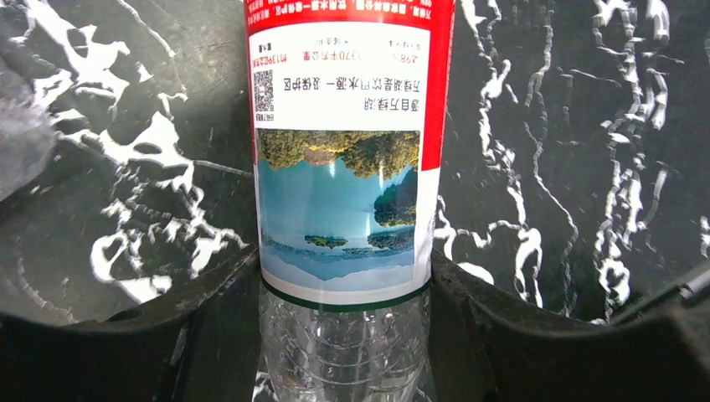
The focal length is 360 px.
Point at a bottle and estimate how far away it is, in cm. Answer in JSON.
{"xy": [348, 56], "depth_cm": 8.4}
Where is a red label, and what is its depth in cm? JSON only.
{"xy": [267, 17], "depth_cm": 8.9}
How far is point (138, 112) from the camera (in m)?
0.141
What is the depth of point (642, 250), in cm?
25.8
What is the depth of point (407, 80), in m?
0.088
